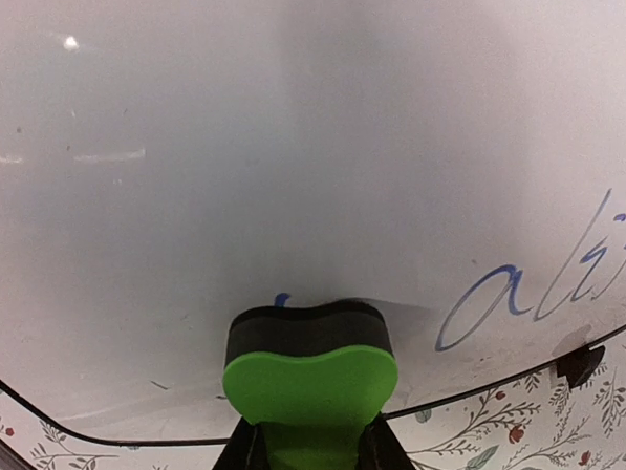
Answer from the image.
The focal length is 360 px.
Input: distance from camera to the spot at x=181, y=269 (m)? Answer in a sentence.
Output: The range from the camera to the spot at x=181, y=269 is 0.076 metres.
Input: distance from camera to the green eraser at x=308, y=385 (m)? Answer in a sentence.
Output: The range from the camera to the green eraser at x=308, y=385 is 0.075 metres.
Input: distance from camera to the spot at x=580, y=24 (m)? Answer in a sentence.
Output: The range from the camera to the spot at x=580, y=24 is 0.049 metres.
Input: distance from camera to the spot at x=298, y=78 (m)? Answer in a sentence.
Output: The range from the camera to the spot at x=298, y=78 is 0.055 metres.
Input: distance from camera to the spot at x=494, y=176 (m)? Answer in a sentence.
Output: The range from the camera to the spot at x=494, y=176 is 0.073 metres.
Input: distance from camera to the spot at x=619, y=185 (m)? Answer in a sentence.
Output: The range from the camera to the spot at x=619, y=185 is 0.079 metres.
